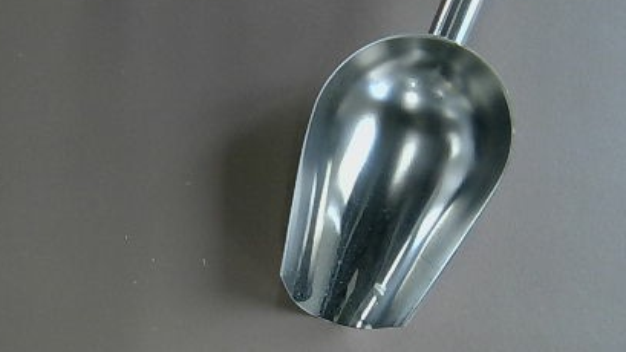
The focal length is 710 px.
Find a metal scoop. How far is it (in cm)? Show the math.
Location: (407, 140)
Edges: (322, 91), (511, 131)
Apparent size = √((511 - 322)² + (131 - 91)²) = 193 px
Physical size ≈ 9.1 cm
Depth = focal length × physical size / apparent size = 710 × 9.1 / 193 = 33.5 cm
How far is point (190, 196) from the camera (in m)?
0.377
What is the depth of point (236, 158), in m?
0.377
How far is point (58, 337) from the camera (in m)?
0.376
